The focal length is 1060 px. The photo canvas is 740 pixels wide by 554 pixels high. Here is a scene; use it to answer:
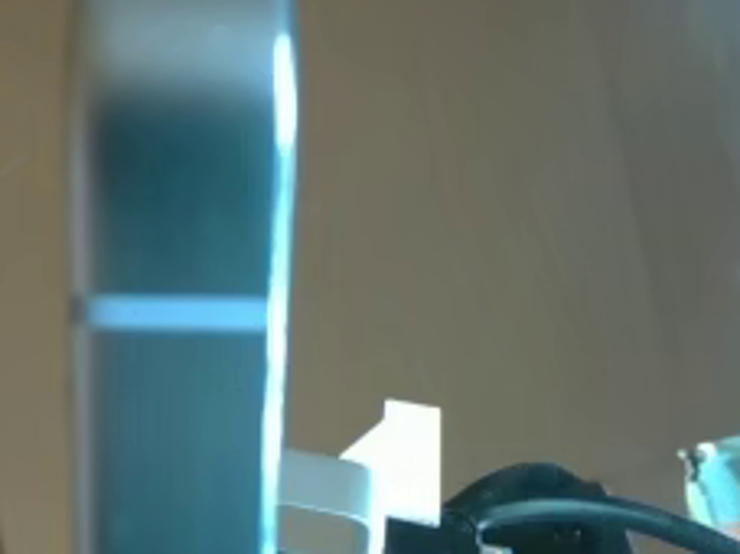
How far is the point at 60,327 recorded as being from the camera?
0.996 meters

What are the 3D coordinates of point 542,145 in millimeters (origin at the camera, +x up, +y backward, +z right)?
(112, -957, 143)

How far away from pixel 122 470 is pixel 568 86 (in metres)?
0.934

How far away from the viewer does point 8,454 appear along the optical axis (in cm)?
99.9

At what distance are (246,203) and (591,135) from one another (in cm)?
93.3

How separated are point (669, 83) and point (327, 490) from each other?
854 mm

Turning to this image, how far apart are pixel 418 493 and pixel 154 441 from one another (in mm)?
128

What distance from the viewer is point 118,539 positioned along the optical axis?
54mm

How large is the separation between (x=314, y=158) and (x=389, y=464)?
0.788 m

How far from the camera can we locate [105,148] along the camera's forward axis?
0.162 feet

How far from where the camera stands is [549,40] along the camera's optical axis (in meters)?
0.952

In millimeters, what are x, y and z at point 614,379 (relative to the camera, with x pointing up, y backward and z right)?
(-92, -971, 210)

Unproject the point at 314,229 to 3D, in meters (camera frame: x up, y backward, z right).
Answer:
(0.041, -0.957, -0.052)

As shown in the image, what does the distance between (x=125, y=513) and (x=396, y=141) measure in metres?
0.911

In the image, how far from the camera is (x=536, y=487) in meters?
0.272

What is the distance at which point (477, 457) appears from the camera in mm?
972

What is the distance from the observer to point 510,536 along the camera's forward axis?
0.841 ft

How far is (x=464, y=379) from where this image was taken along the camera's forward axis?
0.967 m
